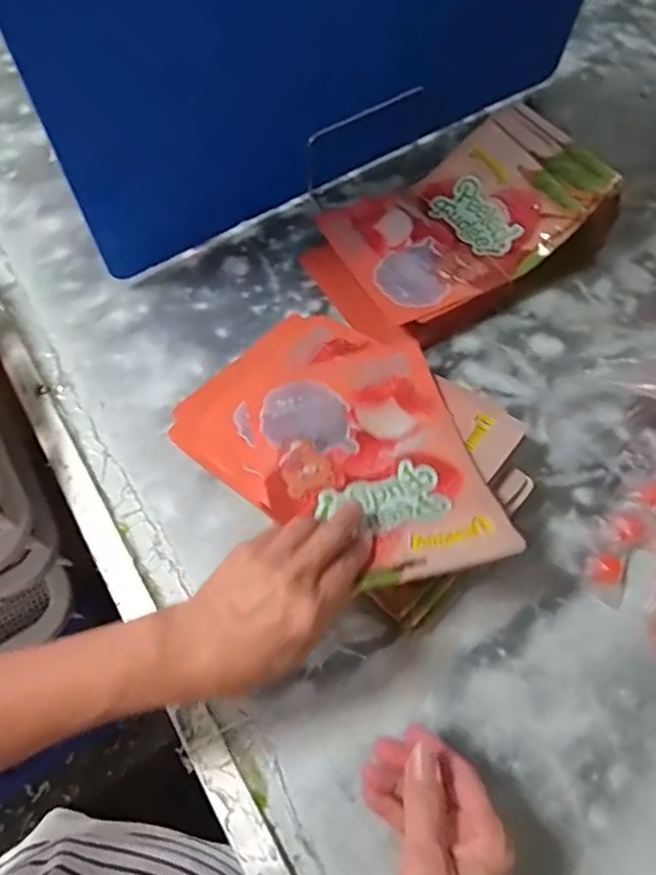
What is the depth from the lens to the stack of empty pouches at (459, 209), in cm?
58.5
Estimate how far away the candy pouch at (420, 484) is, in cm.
45.1
